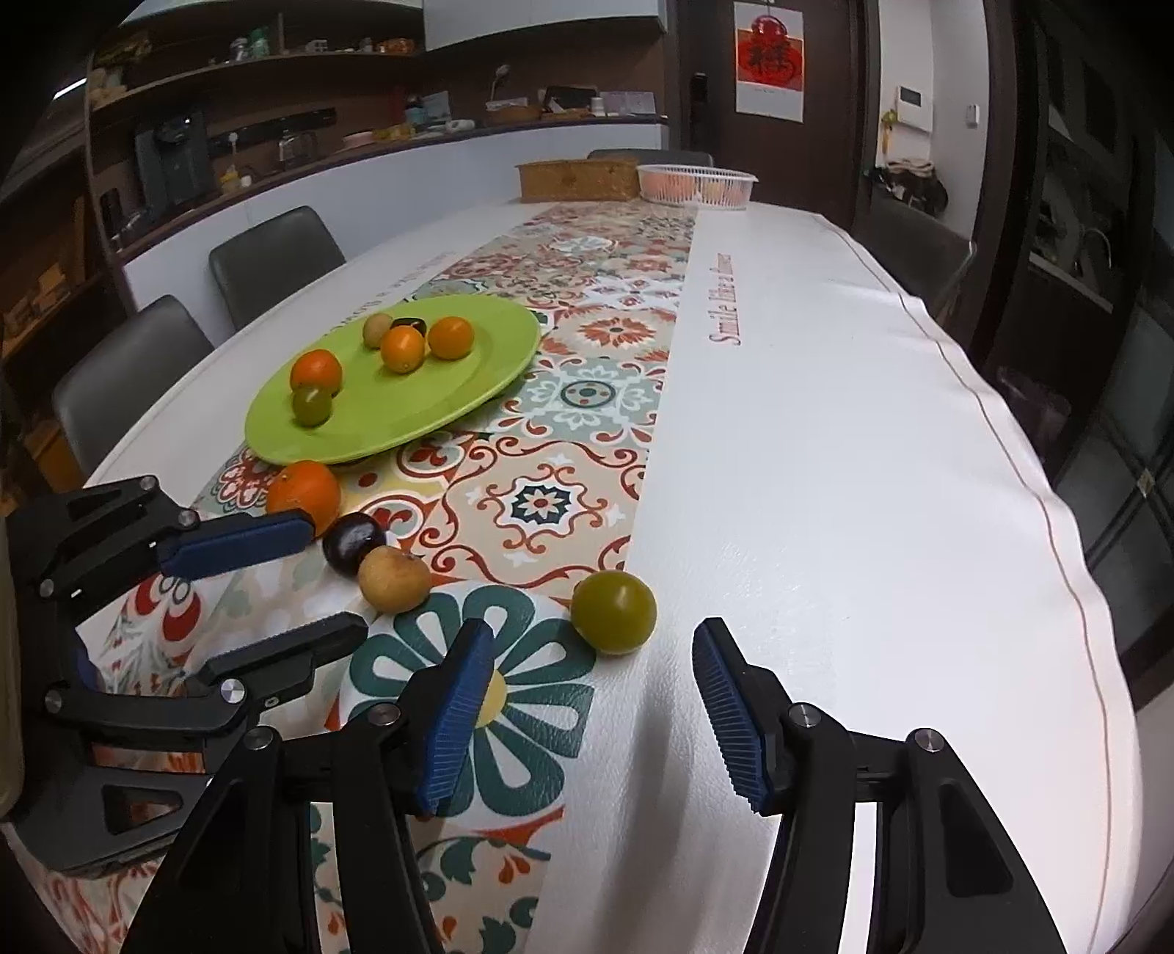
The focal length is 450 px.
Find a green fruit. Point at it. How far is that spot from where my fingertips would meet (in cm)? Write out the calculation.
Where the fingertips would meet: at (597, 629), depth ≈ 12.9 cm
Green fruit: at (613, 607), depth ≈ 13.9 cm
Forward = object depth - fingertip depth = 13.9 - 12.9 = 1.0 cm
Right of the fingertips ≈ 0.5 cm
Down from the fingertips ≈ -0.4 cm
Distance = √(forward² + right² + down²) = √(1.0² + 0.5² + (-0.4)²) = 1.2 cm
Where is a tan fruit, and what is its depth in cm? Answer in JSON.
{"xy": [393, 577], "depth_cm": 15.1}
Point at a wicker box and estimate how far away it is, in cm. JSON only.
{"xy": [556, 180], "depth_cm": 80.0}
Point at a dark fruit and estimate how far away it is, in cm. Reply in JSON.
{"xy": [352, 534], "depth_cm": 16.7}
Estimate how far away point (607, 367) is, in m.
0.284
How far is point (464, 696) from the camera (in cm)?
9.4
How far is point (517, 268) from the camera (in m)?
0.456
